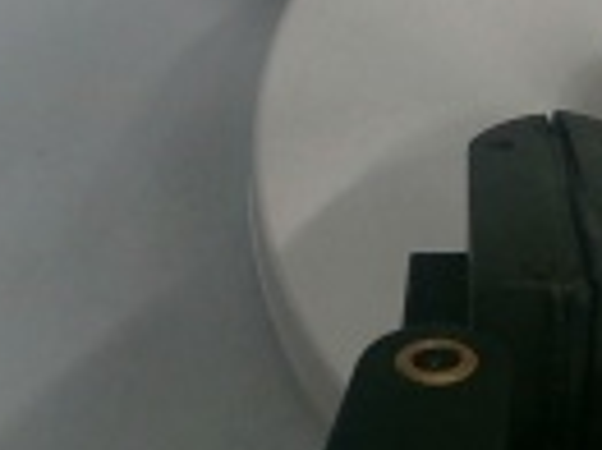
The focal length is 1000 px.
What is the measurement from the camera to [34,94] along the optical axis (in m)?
0.155

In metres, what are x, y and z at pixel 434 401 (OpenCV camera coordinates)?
(0.009, 0.012, 0.067)

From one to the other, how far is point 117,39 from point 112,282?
3.9cm

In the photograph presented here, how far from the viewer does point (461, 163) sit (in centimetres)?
11.8

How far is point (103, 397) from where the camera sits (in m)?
0.139

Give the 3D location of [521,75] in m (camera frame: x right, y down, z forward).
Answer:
(0.028, -0.019, 0.122)

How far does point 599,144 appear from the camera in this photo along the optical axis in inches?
3.53

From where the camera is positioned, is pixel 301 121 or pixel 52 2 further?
pixel 52 2

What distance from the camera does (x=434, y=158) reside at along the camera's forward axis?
119mm

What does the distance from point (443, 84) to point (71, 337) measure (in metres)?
0.061

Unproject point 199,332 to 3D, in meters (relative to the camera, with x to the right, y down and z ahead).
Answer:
(-0.013, 0.014, 0.142)

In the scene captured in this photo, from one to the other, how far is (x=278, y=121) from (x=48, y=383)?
49 millimetres

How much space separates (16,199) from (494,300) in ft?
0.301

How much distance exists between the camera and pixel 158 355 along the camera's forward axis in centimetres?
14.1

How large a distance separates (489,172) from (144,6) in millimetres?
87

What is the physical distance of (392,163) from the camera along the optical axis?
119 mm

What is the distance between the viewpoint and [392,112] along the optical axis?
0.121 m

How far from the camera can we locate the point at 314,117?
0.121m
